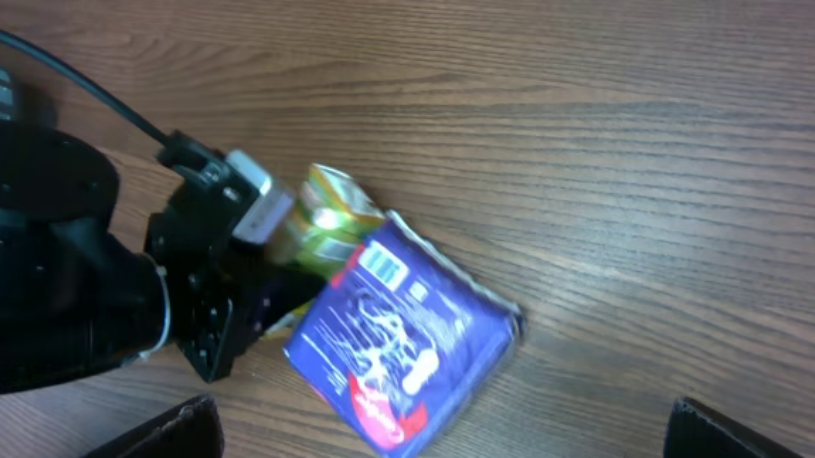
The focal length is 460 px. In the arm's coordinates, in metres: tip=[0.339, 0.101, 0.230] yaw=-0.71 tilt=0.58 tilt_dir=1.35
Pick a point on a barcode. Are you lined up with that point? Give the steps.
Barcode: pixel (380, 263)
Where the gripper would land: (543, 329)
Offset right in the image ≈ -0.100 m
Offset up in the image ≈ 0.044 m
Image right, in the arm's axes = (cos(yaw), sin(yaw)) = (cos(-0.71), sin(-0.71)) = (0.758, -0.652)
Image up, in the arm's axes = (-sin(yaw), cos(yaw)) = (0.652, 0.758)
Move = offset right · image right + offset up · image up = -0.100 · (0.758, -0.652) + 0.044 · (0.652, 0.758) = (-0.047, 0.099) m
New position = tip + move = (0.339, 0.101) + (-0.047, 0.099) = (0.292, 0.200) m
Length of the move = √((-0.047)² + 0.099²) = 0.110 m
Lined up (within 0.02 m)? 0.110 ≥ 0.02, so no
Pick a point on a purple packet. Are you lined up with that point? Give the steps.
Purple packet: pixel (406, 333)
Where the gripper would land: (543, 329)
Offset right in the image ≈ -0.080 m
Offset up in the image ≈ -0.002 m
Image right, in the arm's axes = (cos(yaw), sin(yaw)) = (cos(-0.71), sin(-0.71)) = (0.758, -0.652)
Image up, in the arm's axes = (-sin(yaw), cos(yaw)) = (0.652, 0.758)
Move = offset right · image right + offset up · image up = -0.080 · (0.758, -0.652) + (-0.002) · (0.652, 0.758) = (-0.062, 0.051) m
New position = tip + move = (0.339, 0.101) + (-0.062, 0.051) = (0.277, 0.152) m
Length of the move = √((-0.062)² + 0.051²) = 0.080 m
Lined up (within 0.02 m)? 0.080 ≥ 0.02, so no
